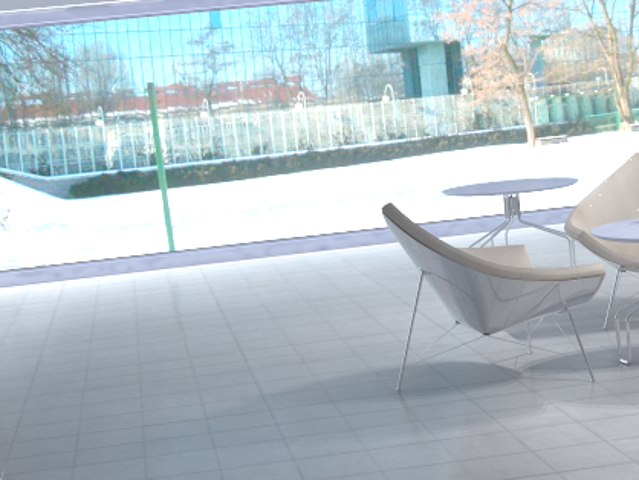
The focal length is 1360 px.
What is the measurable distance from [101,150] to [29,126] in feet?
2.10

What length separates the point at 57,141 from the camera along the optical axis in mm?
11606

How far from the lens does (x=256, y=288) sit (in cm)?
872

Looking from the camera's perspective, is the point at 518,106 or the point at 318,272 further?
the point at 518,106

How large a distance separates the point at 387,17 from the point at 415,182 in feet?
4.84

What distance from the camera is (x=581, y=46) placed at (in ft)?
40.0

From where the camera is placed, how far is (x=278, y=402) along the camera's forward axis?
545 cm

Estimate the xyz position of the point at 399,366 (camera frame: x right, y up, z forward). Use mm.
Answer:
(350, -551, 5921)

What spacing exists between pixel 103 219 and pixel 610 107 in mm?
4654

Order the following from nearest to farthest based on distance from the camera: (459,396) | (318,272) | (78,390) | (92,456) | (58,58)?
(92,456), (459,396), (78,390), (318,272), (58,58)

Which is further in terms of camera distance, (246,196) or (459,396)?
(246,196)

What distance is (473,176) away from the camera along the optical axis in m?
12.2

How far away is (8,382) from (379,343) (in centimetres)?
177

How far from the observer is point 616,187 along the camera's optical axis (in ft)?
22.2

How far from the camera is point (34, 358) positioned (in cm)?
698

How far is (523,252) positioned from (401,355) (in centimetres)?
73

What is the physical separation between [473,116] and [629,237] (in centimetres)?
686

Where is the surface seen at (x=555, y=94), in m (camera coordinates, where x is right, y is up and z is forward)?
(2.12, 1.31, 12.19)

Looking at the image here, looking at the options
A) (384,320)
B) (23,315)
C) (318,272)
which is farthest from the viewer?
(318,272)

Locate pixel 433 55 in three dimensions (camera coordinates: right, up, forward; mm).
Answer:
(1008, 1630, 12004)

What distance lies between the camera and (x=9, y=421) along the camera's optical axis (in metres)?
5.59

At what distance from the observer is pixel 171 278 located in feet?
31.4

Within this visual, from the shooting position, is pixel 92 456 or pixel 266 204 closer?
pixel 92 456
